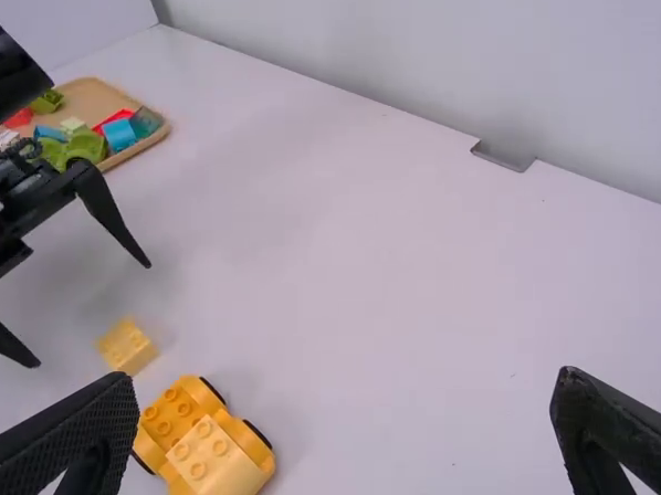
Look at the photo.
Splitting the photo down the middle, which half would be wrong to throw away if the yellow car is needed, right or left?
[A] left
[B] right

A

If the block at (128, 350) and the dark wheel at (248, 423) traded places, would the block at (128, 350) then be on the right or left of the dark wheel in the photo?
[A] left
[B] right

B

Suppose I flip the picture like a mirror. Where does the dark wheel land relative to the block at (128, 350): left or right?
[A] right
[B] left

B

